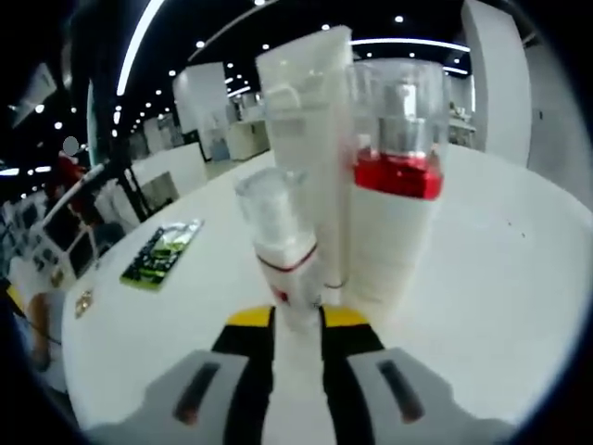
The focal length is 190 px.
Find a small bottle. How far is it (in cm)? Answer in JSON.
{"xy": [284, 241], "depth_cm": 8.8}
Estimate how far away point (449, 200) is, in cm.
24.9
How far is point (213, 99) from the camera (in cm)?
347.5
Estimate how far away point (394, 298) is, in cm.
9.3
